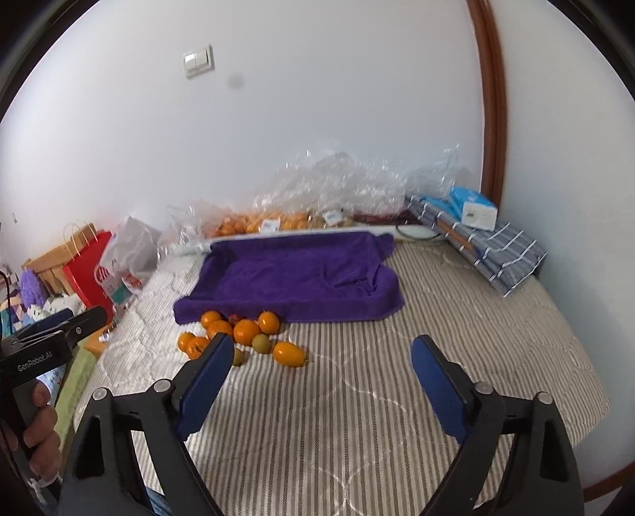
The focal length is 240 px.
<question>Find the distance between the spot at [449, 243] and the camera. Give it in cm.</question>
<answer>50 cm</answer>
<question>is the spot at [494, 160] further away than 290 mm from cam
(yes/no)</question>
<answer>yes</answer>
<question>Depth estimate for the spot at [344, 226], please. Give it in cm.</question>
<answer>55 cm</answer>
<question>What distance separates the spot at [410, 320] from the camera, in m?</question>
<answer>0.34 m</answer>
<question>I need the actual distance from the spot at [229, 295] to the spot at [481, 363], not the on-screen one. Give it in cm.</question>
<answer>43 cm</answer>
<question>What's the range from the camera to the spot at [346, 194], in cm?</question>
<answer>59 cm</answer>
